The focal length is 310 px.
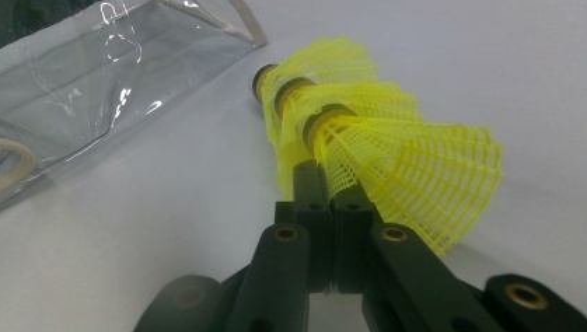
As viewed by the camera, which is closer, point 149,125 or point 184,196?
point 184,196

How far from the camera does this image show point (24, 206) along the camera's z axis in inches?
7.15

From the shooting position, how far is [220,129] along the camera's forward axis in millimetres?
195

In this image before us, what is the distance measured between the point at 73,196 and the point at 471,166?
0.691 ft

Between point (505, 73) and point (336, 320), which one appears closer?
point (336, 320)

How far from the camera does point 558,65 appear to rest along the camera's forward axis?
17.7 centimetres

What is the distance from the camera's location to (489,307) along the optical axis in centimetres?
5.5

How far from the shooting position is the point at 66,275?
0.485ft

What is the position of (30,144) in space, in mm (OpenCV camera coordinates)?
(-188, -15, 216)

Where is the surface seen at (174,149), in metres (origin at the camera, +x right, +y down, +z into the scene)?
(-0.075, -0.011, 0.191)

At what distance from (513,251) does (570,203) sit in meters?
0.035

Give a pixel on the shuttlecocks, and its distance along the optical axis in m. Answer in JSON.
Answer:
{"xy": [388, 146], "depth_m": 0.114}

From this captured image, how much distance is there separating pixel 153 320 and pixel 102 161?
0.178 metres

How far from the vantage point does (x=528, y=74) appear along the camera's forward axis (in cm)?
17.7

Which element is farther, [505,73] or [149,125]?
[149,125]

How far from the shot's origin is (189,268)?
139mm

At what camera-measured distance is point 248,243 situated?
142 mm

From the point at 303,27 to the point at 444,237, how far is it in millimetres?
210
